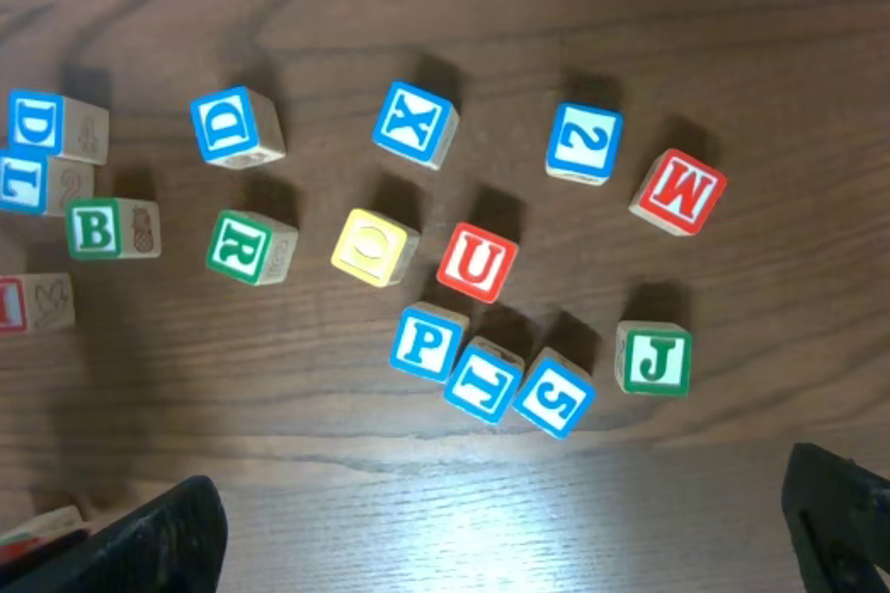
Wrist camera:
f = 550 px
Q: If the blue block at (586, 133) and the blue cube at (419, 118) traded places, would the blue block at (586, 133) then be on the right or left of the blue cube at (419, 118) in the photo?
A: Left.
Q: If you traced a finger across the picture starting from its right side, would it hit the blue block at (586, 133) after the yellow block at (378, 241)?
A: No.
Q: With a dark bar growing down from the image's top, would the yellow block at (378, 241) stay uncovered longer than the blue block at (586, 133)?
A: Yes.
